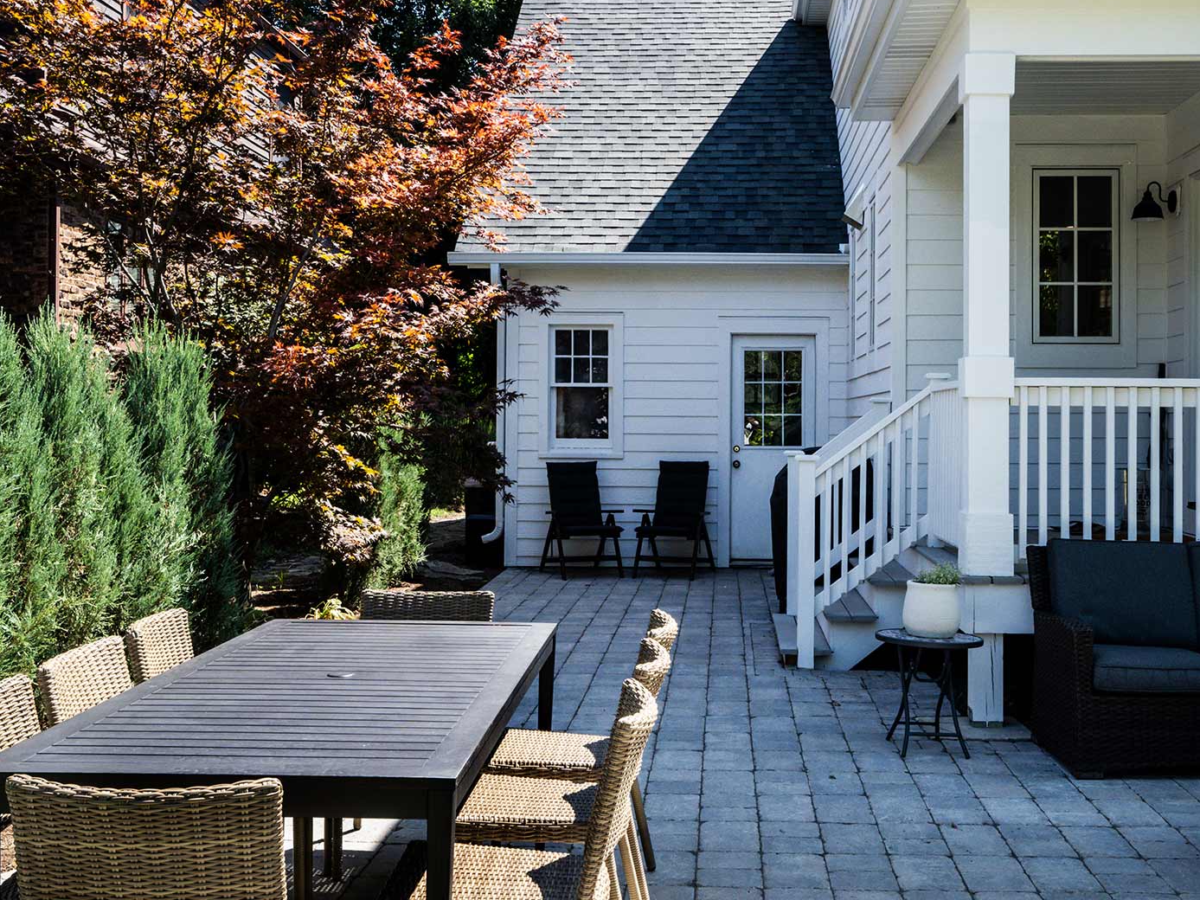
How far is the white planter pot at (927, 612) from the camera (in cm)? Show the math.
Opposite edges: (930, 583), (930, 637)
Actual size ~ 24.1 cm
Size in pixels = 637 - 583 = 54 px
Focal length ~ 1260 px
Distance = focal length * actual size / size in pixels = 1260 * 24.1 / 54 = 562.3 cm
